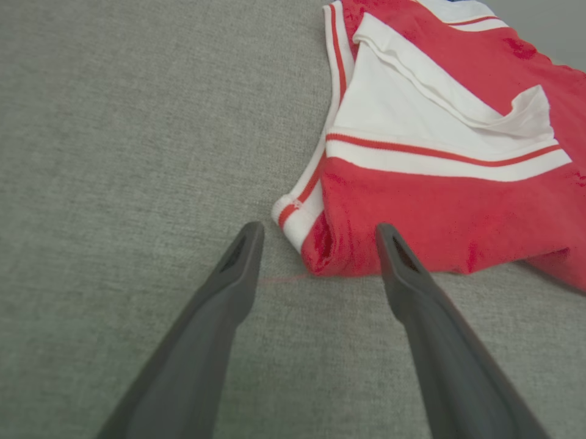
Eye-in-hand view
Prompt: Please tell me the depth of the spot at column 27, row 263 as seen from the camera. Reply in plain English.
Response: Its depth is about 10.6 centimetres.

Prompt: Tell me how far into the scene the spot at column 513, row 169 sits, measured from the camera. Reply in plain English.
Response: I'd say 15.4 centimetres.

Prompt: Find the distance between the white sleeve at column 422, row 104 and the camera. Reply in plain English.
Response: Estimated at 15.9 centimetres.

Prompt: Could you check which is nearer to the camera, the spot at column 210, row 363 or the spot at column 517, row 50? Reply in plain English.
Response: The spot at column 210, row 363 is in front.

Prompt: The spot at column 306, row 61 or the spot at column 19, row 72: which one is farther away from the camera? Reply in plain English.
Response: I think the spot at column 306, row 61.

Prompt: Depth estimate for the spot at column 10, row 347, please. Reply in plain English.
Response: It's roughly 9.7 centimetres from the lens.

